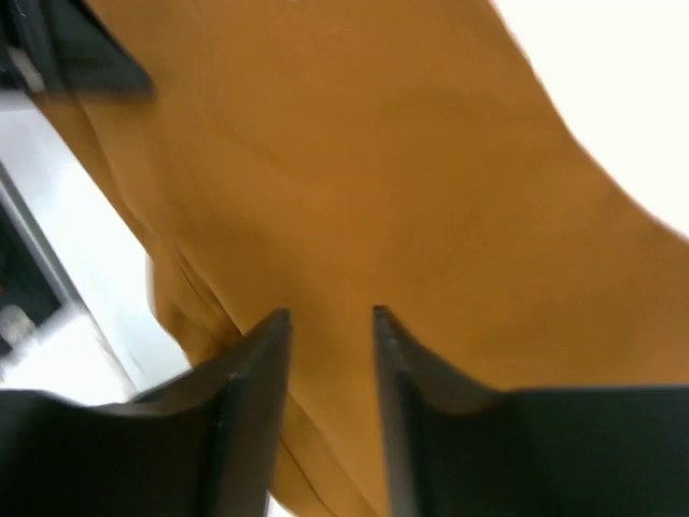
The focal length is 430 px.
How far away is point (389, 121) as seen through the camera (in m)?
0.28

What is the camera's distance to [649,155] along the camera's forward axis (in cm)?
26.1

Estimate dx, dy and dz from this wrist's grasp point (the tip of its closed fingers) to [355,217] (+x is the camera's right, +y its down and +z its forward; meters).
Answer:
(0.011, -0.048, 0.123)

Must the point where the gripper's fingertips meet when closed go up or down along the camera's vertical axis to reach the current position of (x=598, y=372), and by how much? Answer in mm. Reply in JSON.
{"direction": "down", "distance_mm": 45}

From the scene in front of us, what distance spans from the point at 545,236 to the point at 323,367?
0.16m

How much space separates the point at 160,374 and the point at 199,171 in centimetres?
15.6

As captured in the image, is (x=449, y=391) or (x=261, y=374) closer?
(x=449, y=391)

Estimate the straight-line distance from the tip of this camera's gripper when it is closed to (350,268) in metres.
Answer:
0.12

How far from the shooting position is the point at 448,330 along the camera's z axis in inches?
10.30

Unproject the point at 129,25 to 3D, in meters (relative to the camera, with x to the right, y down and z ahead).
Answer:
(-0.158, -0.172, 0.307)

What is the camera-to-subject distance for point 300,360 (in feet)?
0.90

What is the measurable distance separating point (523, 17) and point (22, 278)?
431 mm

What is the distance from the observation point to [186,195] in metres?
0.29

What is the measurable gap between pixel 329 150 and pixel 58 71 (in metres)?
0.16

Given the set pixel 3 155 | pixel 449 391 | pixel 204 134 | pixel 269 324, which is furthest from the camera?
pixel 3 155

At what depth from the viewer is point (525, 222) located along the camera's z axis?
10.37 inches

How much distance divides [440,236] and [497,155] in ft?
0.21

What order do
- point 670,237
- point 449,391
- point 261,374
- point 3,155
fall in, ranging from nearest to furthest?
point 449,391, point 261,374, point 670,237, point 3,155

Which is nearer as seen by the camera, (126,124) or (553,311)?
(553,311)

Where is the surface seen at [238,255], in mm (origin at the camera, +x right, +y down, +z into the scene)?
(-72, -4, 282)

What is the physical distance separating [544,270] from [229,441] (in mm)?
236

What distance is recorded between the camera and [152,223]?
1.002 feet

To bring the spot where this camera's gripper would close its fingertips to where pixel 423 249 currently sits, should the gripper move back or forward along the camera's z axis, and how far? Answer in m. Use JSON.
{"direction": "forward", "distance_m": 0.118}

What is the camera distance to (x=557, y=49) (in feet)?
0.91

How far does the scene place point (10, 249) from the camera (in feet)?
1.17

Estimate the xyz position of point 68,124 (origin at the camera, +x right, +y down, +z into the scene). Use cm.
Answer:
(-23.2, -11.5, 35.1)

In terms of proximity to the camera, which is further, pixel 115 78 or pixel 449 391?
pixel 115 78
